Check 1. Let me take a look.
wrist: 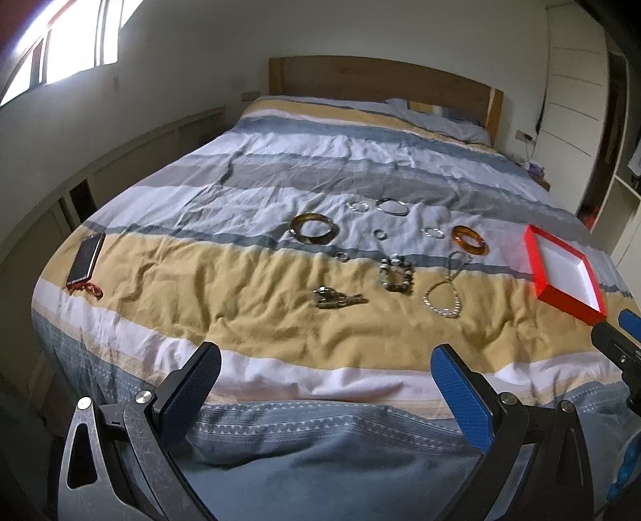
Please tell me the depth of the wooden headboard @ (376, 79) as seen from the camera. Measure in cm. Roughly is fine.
About 137 centimetres.
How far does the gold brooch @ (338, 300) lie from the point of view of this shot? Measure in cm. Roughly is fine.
Around 30 centimetres.
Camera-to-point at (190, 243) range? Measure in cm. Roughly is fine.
That's 37 centimetres.
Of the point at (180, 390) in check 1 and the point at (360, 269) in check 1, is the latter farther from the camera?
Yes.
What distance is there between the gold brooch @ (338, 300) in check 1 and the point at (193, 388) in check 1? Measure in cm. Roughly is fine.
My estimate is 23 centimetres.
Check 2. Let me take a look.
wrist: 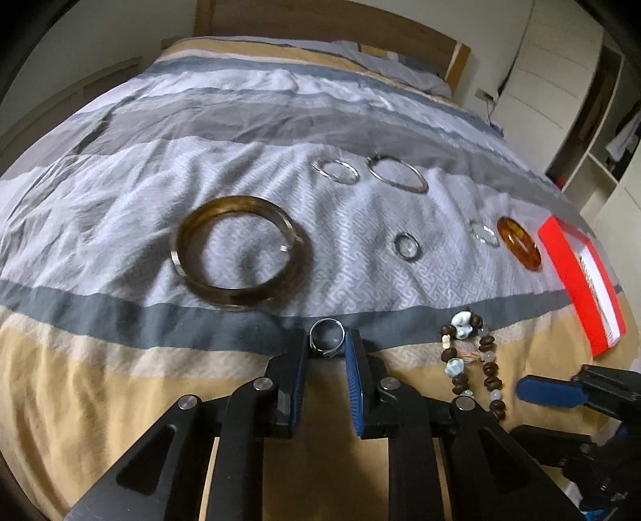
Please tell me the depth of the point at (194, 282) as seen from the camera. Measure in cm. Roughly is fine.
It's roughly 11 centimetres from the lens.
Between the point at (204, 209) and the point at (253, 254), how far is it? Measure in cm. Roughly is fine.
About 5 centimetres.
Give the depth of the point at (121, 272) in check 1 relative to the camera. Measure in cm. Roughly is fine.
Around 31 centimetres.
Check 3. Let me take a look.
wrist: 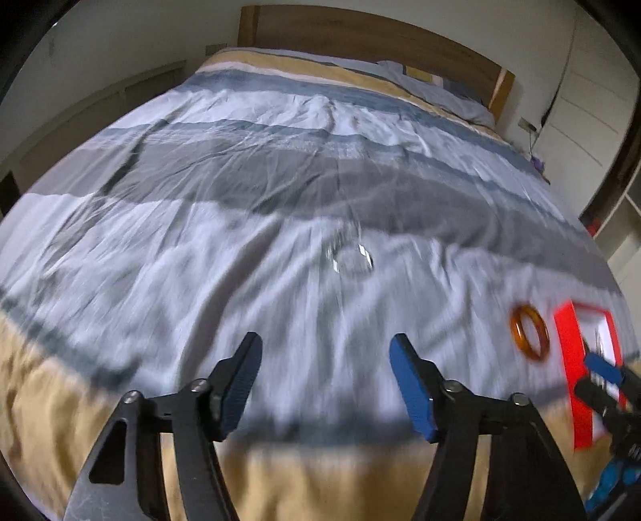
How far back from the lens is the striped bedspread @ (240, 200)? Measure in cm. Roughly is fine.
About 24 centimetres.
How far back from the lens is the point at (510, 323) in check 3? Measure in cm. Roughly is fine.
About 21 centimetres.
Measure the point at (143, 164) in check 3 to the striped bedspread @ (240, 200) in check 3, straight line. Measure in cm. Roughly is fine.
roughly 20 centimetres
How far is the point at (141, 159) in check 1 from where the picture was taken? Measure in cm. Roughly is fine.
It's about 103 centimetres away.
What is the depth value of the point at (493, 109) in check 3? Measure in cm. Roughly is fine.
It's 113 centimetres away.
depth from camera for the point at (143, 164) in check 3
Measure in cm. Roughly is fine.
27 centimetres or so.
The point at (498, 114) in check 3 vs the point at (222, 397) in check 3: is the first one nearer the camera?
No.
